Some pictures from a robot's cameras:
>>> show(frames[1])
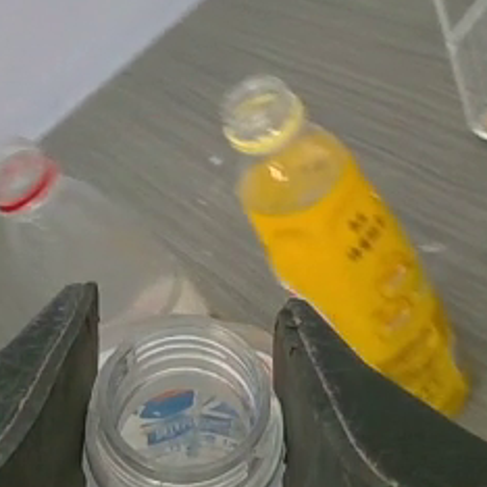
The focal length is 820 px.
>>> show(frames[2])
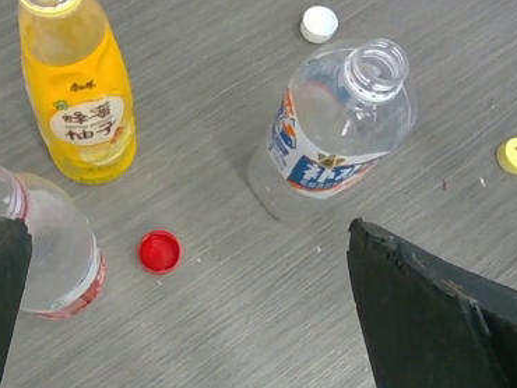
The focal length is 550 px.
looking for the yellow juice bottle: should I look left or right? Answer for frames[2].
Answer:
Left
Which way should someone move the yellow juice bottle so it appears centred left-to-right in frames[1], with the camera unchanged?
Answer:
Left
